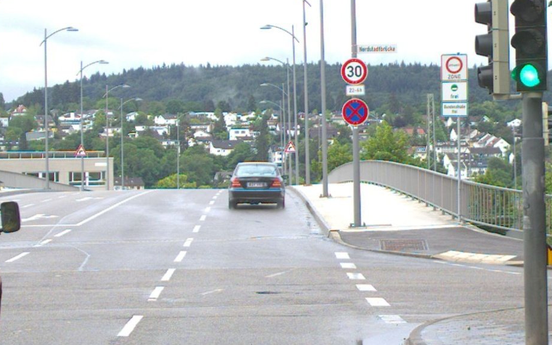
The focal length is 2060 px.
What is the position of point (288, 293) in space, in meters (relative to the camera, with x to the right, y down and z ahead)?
(0.18, 1.73, 29.44)

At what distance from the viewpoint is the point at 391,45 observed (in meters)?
46.2

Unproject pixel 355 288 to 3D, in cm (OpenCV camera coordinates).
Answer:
(119, 172, 3085)

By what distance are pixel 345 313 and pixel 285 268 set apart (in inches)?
366

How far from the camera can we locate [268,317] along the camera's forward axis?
25.5 m

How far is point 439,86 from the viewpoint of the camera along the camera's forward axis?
46.0m

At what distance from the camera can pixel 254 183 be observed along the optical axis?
60892mm

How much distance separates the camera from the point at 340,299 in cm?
2892

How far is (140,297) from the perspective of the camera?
95.4 feet

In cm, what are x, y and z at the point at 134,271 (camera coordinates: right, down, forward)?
(-238, 166, 3466)

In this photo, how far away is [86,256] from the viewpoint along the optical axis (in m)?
37.6

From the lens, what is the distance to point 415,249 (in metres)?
41.2

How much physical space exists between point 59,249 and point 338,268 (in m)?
6.74

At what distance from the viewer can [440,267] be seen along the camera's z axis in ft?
122
